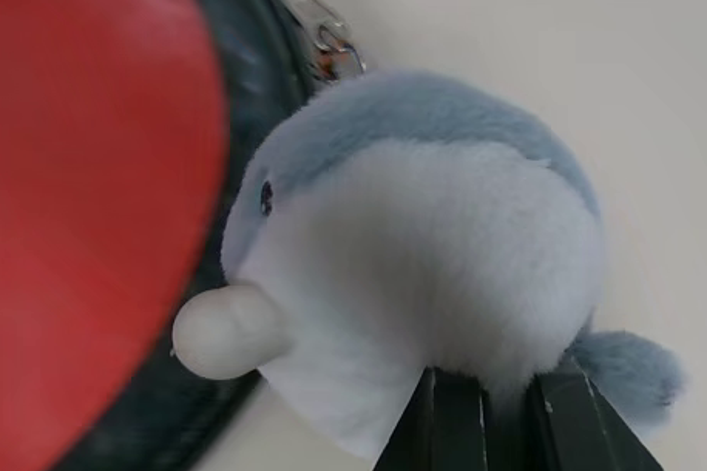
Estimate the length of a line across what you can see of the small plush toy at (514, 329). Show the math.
Actual span: about 8.0 cm
Edge pixels: (244, 177), (665, 414)
Span in the image = sqrt((665 - 244)^2 + (414 - 177)^2) = 483 px
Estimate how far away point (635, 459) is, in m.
0.069
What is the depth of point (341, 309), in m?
0.093
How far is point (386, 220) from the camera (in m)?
0.088
